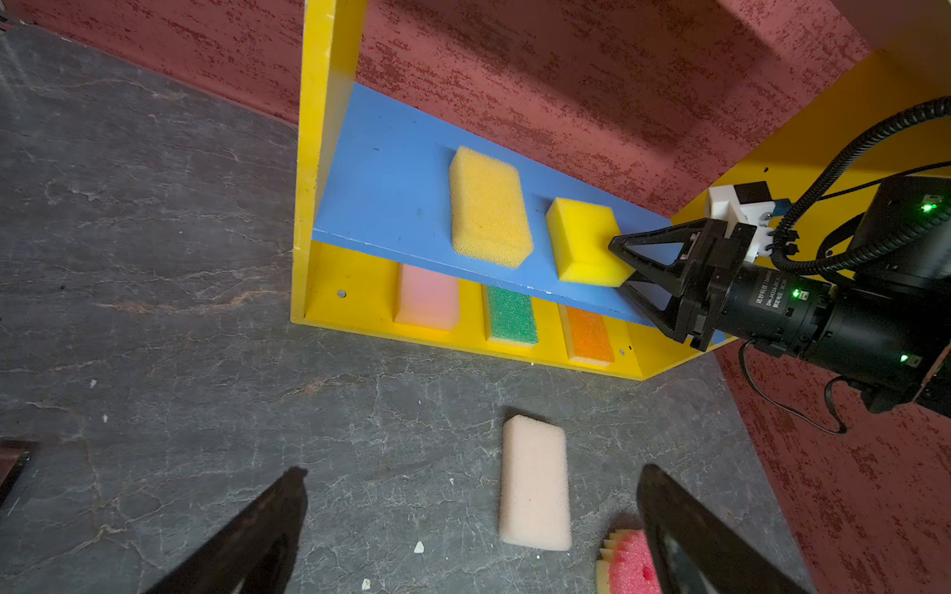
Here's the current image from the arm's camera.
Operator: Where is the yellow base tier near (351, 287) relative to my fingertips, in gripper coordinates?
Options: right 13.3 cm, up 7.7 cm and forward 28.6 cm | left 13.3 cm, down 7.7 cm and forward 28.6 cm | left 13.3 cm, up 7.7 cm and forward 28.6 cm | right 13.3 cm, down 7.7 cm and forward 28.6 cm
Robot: left 13.3 cm, down 7.7 cm and forward 28.6 cm
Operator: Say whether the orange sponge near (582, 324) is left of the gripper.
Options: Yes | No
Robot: No
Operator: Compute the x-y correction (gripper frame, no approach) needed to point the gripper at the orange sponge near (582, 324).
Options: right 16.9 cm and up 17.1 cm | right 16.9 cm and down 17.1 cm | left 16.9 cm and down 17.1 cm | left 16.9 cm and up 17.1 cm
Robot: right 16.9 cm and down 17.1 cm
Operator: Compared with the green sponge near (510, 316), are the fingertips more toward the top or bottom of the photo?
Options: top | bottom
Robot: bottom
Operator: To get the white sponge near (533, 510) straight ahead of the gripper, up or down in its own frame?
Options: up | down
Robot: down
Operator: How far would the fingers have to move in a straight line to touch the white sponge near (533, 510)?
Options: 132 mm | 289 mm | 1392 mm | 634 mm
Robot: 289 mm
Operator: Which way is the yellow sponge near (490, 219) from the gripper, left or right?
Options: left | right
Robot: right
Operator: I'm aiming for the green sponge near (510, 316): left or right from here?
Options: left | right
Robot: right
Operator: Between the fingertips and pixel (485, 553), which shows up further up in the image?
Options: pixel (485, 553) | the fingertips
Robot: the fingertips
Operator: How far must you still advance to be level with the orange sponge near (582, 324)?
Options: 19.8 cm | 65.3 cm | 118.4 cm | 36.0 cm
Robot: 36.0 cm
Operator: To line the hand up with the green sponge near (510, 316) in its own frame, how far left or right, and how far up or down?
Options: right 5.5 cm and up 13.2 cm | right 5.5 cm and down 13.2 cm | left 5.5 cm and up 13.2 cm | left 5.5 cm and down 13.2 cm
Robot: right 5.5 cm and down 13.2 cm
